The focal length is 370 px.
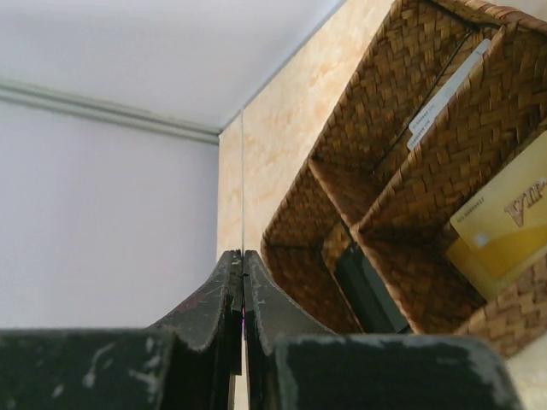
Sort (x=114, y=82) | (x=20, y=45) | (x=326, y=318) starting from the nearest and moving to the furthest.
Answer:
(x=326, y=318) < (x=20, y=45) < (x=114, y=82)

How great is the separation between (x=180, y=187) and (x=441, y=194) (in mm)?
572

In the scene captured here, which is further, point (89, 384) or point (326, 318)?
point (326, 318)

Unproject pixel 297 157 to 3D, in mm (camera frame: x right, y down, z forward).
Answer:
(30, -63, 497)

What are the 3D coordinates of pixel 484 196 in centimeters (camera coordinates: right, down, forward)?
(14.6, -0.6, 26.3)

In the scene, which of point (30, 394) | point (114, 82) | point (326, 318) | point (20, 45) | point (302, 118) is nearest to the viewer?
point (30, 394)

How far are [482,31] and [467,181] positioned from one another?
4.66 inches

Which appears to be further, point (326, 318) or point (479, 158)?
point (326, 318)

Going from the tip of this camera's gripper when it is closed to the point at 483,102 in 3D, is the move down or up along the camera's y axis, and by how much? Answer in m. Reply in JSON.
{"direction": "up", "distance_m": 0.081}

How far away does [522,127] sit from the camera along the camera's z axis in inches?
9.56

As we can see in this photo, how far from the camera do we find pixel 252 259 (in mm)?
131

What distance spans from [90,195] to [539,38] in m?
0.659

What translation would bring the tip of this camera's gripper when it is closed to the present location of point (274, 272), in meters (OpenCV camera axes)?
(0.013, 0.044, 0.211)

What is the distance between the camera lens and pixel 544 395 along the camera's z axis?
22.4cm

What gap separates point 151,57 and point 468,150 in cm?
49.3

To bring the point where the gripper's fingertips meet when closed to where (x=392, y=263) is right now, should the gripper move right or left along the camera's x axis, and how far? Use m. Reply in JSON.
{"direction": "right", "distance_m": 0.092}

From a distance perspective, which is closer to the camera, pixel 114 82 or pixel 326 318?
pixel 326 318

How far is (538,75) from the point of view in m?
0.217

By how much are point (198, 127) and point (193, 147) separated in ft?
0.142

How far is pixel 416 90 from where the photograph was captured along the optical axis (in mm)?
318

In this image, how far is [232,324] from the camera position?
3.52 inches

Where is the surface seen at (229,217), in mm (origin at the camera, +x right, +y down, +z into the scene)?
(-81, 23, 667)

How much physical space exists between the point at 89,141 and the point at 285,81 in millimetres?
389

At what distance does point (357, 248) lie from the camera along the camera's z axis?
0.357 m

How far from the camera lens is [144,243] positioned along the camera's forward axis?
26.77 inches

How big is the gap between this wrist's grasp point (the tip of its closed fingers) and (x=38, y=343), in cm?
11.7

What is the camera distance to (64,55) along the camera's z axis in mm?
559
